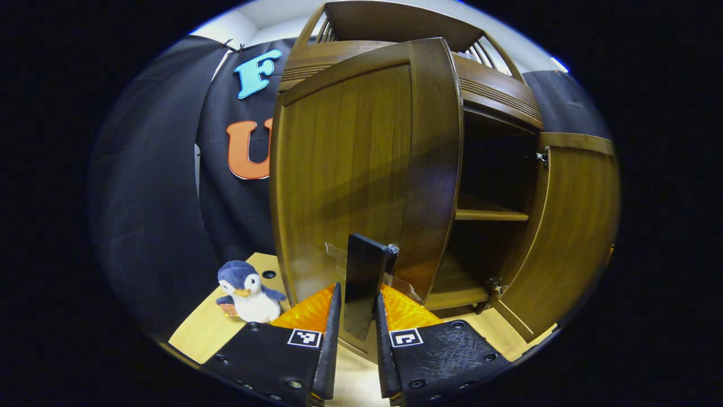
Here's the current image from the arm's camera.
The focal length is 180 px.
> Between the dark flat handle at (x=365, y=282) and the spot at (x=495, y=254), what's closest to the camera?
The dark flat handle at (x=365, y=282) is nearer the lens.
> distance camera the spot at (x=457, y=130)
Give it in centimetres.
10.1 centimetres.
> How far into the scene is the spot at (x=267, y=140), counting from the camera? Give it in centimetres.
61.0 centimetres, roughly.
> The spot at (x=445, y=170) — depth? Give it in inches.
That's 4.5 inches.
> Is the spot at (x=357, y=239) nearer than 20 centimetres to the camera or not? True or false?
True
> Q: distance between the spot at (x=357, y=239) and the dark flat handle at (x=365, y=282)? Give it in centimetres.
Roughly 3.8 centimetres.
